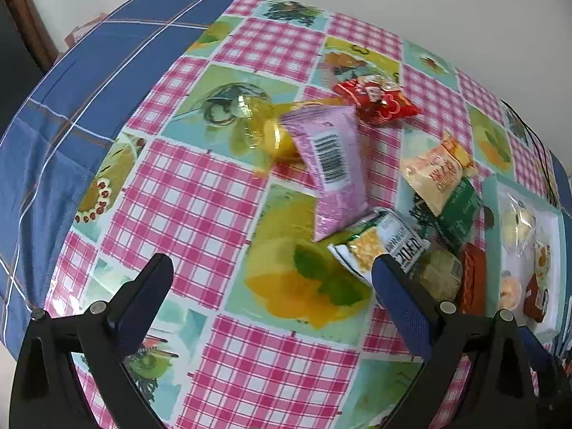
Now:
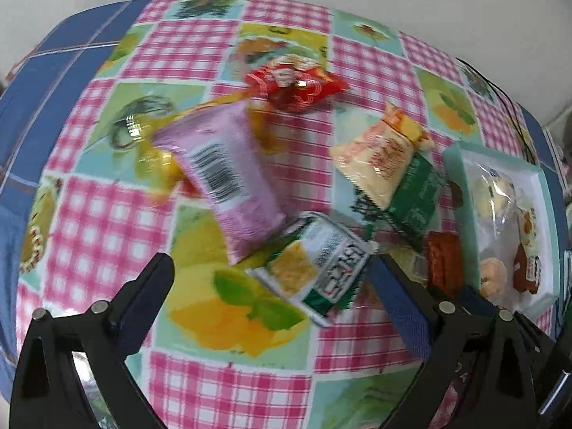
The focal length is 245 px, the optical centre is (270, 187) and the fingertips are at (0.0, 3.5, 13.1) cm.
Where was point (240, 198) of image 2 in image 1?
[344, 182]
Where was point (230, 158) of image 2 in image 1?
[342, 149]
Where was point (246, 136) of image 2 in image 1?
[354, 135]
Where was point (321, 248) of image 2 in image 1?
[390, 237]
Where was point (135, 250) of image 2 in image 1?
[221, 216]
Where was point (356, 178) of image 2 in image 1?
[417, 188]
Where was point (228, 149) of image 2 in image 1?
[341, 141]
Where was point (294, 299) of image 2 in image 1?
[367, 276]
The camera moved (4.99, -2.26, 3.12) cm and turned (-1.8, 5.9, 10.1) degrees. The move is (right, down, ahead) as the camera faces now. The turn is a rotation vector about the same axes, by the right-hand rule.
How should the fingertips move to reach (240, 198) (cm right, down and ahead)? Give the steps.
In image 1: (344, 182)
Lens distortion: small
Without the rotation = (344, 182) rotated by (1.8, -5.9, -10.1) degrees = (315, 164)
Shift in x = 315 − 240 = 75 px
Pixels from centre = 315 − 270 = 45 px
Depth = (focal length × move right − pixels from centre × move ahead) / shift = (245 × 4.99 − 45 × 3.12) / 75 = (1222.55 − 140.4) / 75 = 1082.15 / 75 = 14.4 cm
Right of the camera = (x − centre x) × depth / focal length = (240 − 270) × 14.4 / 245 = -1.8 cm
Down from the camera = (y − centre y) × depth / focal length = (198 − 187) × 14.4 / 245 = 0.6 cm
From the fingertips = (right, down, depth) − fingertips = (-1.8, 0.6, 14.4) − (0.0, 3.5, 13.1) = (-1.8, -2.9, 1.3) cm
Is that point where the fingertips would close? no
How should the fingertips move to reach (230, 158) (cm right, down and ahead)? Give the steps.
In image 1: (342, 149)
Lens distortion: small
Without the rotation = (342, 149) rotated by (1.8, -5.9, -10.1) degrees = (308, 132)
Shift in x = 308 − 230 = 78 px
Pixels from centre = 308 − 270 = 38 px
Depth = (focal length × move right − pixels from centre × move ahead) / shift = (245 × 4.99 − 38 × 3.12) / 78 = (1222.55 − 118.56) / 78 = 1103.99 / 78 = 14.2 cm
Right of the camera = (x − centre x) × depth / focal length = (230 − 270) × 14.2 / 245 = -2.3 cm
Down from the camera = (y − centre y) × depth / focal length = (158 − 187) × 14.2 / 245 = -1.7 cm
From the fingertips = (right, down, depth) − fingertips = (-2.3, -1.7, 14.2) − (0.0, 3.5, 13.1) = (-2.3, -5.2, 1.1) cm
Is that point where the fingertips would close? no
